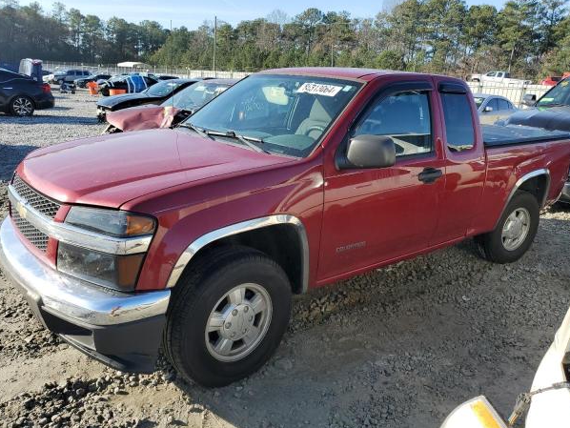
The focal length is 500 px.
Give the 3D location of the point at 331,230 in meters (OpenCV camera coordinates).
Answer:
(0.30, 0.11, 3.29)

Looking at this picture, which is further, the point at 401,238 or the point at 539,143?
the point at 539,143

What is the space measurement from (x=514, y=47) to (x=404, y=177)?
244 ft

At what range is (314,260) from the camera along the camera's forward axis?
10.7 feet

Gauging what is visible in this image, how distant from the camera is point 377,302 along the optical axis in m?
4.30

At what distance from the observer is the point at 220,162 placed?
304 cm

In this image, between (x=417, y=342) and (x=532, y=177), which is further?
(x=532, y=177)

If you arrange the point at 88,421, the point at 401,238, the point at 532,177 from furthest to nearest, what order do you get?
the point at 532,177 → the point at 401,238 → the point at 88,421

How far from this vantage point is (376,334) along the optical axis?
3.81 metres

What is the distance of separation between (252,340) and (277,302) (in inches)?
11.2

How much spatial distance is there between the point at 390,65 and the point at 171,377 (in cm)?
5136

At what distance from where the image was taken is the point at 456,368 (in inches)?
136

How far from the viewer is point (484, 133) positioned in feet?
17.8

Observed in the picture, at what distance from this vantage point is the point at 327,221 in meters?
3.25

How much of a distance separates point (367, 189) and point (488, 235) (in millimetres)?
2202

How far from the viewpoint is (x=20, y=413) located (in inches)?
108

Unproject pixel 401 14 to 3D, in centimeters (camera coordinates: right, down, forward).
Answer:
(1779, -3037, 7691)

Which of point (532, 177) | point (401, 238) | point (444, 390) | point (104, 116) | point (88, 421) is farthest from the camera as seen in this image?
point (104, 116)

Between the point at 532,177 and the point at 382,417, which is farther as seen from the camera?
the point at 532,177

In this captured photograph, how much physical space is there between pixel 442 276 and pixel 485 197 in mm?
900

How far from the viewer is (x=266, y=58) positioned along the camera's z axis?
64.1m

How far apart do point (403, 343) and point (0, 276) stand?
3405 millimetres

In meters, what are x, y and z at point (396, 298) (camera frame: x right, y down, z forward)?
(0.98, 0.75, 4.41)
